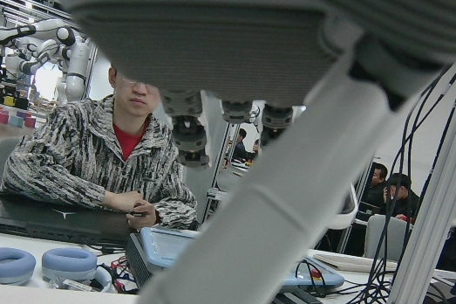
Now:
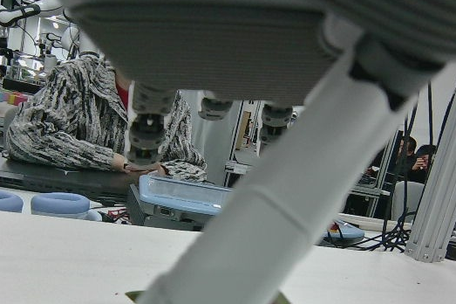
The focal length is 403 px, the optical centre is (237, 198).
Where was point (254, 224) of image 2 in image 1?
moved
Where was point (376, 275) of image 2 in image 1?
out of view
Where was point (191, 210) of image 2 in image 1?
hidden
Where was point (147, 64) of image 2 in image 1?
on the gripper
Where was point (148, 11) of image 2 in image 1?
on the gripper
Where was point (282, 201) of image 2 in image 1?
moved
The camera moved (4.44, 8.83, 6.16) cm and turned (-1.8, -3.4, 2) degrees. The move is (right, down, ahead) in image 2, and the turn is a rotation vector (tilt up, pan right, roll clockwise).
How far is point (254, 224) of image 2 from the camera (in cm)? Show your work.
Same point in image 1: it moved, so can't triangulate
Estimated depth ≈ 6.6 cm
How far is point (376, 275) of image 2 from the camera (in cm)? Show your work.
Same point in image 1: out of view, so can't triangulate
Estimated depth ≈ 55.5 cm
